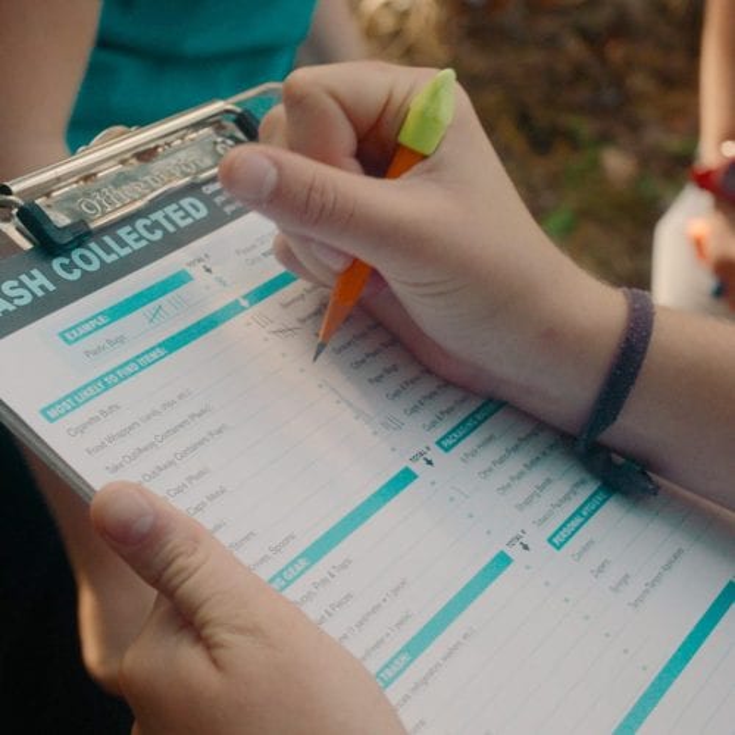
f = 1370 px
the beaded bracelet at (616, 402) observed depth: 50.2cm
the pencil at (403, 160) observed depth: 48.1cm
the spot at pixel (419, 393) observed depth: 48.9cm
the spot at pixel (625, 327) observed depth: 51.2cm
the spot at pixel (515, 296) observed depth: 49.4cm
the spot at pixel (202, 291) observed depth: 48.3cm
